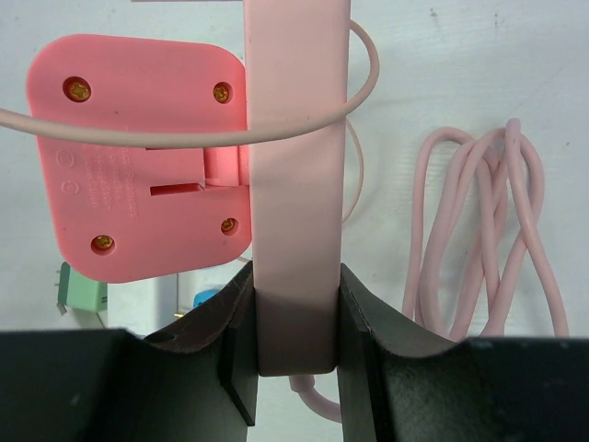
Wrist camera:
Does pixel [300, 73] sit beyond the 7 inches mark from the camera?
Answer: No
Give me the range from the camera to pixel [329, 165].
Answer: It's about 0.102 meters away.
